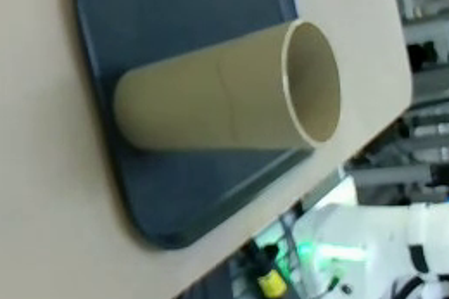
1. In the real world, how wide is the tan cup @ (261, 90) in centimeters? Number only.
7.1
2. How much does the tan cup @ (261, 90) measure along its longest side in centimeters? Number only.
16.8
